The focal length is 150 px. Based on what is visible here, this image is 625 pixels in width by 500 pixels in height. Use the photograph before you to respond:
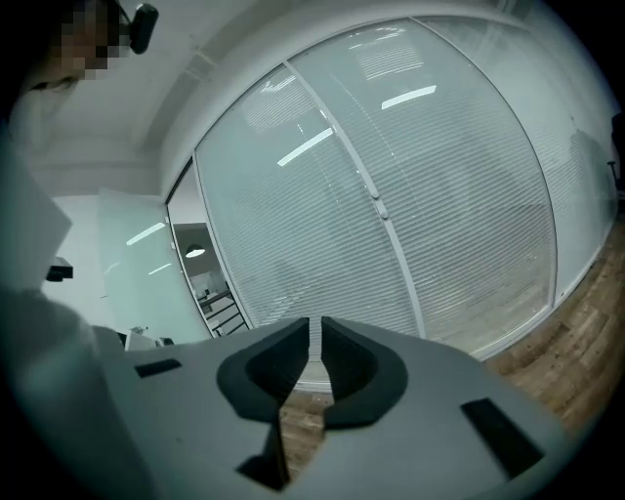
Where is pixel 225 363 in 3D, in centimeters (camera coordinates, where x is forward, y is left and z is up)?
(4.4, 3.5, -4.6)

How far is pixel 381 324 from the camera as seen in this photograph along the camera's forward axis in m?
0.66

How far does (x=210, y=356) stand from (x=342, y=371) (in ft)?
0.24

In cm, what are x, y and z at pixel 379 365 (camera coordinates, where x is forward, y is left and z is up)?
(4.5, -2.5, -4.6)

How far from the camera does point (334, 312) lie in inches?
29.01

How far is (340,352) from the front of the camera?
7.6cm

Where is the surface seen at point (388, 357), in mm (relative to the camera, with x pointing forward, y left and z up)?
(49, -31, -46)

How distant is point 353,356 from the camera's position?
2.57 inches

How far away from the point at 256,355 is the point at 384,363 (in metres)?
0.05

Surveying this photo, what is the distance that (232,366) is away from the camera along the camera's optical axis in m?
0.04

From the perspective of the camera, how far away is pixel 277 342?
6.7 cm

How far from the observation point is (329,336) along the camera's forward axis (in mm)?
88

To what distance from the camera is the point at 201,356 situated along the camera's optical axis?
4.8 centimetres

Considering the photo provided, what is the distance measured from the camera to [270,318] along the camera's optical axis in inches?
35.39
